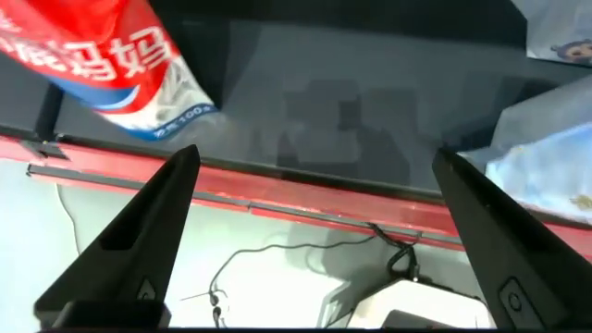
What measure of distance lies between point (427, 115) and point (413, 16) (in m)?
0.089

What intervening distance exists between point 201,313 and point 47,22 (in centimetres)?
118.5

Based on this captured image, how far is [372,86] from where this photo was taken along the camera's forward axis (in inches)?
9.98

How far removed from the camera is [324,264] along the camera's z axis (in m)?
1.130

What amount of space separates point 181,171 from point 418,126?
0.653ft

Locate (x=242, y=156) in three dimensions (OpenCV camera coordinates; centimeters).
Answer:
(-4.4, -1.2, 25.2)

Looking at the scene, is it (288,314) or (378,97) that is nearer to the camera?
(378,97)

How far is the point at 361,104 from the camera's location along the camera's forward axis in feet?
0.827

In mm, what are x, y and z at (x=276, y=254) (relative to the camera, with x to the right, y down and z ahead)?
(-72, 314, 1143)

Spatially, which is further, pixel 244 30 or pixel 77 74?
pixel 244 30

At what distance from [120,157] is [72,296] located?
0.228 m

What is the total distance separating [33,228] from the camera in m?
1.179

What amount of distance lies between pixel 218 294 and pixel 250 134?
104.2 centimetres

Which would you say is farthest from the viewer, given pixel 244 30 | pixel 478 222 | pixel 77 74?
pixel 244 30

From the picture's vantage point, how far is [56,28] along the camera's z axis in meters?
0.144

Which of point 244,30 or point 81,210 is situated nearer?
point 244,30

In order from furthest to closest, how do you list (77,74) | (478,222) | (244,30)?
(244,30)
(77,74)
(478,222)

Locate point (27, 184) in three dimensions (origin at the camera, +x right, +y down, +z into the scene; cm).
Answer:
(-105.4, 5.0, 118.3)

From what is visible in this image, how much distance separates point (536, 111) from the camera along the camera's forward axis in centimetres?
19.3

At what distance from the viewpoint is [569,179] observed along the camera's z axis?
15.8cm

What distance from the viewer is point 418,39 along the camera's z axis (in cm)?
25.7

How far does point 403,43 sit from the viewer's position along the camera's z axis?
25.7cm

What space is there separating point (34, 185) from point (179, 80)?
136.2 centimetres
